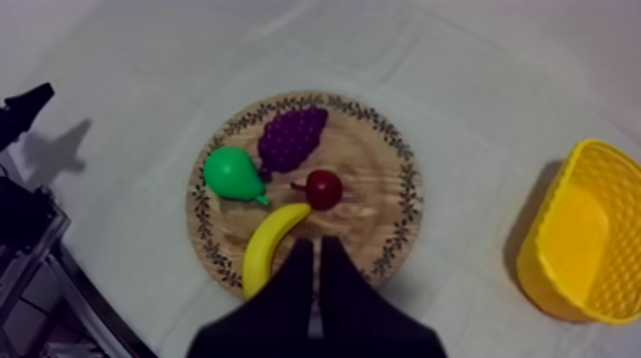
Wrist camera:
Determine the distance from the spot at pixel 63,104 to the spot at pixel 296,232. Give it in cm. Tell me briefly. Approximately 51.3 centimetres.
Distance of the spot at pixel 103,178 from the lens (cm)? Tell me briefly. Approximately 48.9 centimetres.
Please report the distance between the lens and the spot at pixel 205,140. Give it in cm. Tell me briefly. The camera is 50.8 centimetres from the spot at pixel 205,140.
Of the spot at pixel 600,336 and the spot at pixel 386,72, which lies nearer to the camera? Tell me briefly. The spot at pixel 600,336 is in front.
